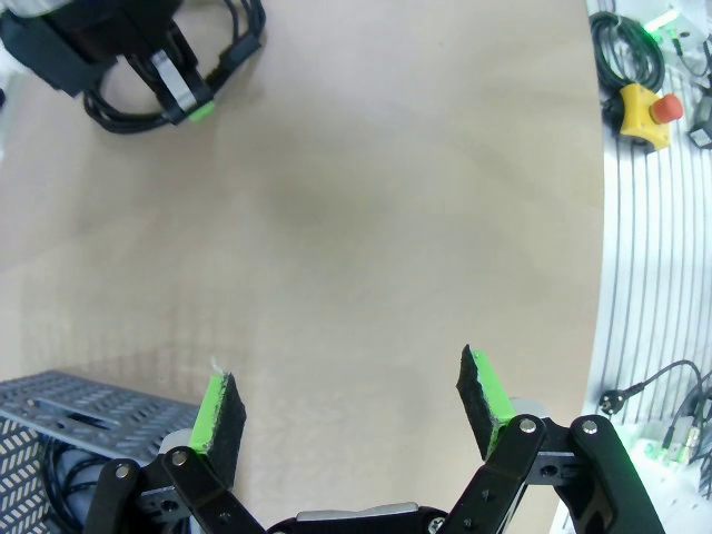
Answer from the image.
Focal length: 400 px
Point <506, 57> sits 12.4 inches from the camera.
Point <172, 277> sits 11.8 inches from the camera.
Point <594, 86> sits 12.7 inches from the camera.
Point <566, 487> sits 3.4 inches from the camera.
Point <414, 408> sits 12.3 inches from the camera.
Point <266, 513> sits 12.0 inches from the camera.
